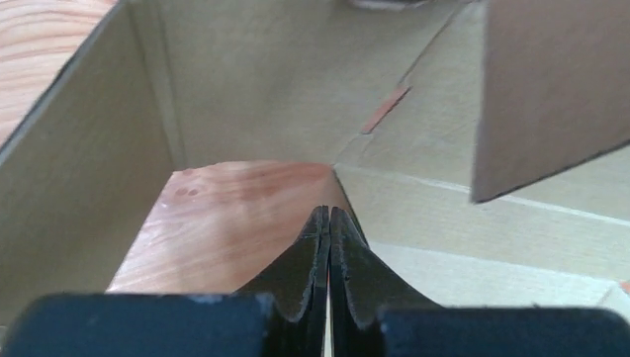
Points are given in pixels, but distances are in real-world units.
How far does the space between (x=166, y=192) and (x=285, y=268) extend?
14.0cm

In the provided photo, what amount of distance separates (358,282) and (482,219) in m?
0.19

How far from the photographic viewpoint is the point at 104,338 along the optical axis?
32 mm

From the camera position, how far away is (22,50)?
0.635 feet

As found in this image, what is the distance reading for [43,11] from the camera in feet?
0.64

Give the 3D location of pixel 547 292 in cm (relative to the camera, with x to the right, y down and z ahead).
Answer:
(15.3, 7.5, 27.6)

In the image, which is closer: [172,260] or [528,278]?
[172,260]

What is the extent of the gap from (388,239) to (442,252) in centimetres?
3.8

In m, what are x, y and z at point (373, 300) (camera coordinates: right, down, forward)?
(0.010, 0.021, 0.075)

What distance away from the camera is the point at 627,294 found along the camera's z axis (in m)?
0.29

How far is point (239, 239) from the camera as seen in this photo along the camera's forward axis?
8.90 inches

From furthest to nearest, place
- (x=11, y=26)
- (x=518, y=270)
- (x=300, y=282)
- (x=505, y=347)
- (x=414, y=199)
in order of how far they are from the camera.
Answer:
(x=518, y=270)
(x=414, y=199)
(x=11, y=26)
(x=300, y=282)
(x=505, y=347)

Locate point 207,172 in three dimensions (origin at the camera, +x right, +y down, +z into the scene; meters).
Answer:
(-0.054, -0.003, 0.219)

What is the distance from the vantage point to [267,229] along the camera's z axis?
229 mm

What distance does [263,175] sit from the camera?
0.23 meters

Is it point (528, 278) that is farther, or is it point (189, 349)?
point (528, 278)

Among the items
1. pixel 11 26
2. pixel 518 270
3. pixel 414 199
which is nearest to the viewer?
pixel 11 26

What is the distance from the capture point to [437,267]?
0.851 feet

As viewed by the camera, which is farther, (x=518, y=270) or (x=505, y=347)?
(x=518, y=270)

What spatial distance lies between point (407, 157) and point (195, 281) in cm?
13.2

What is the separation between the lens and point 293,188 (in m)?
0.23

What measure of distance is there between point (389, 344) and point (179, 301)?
0.054ft

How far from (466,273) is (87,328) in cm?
26.1
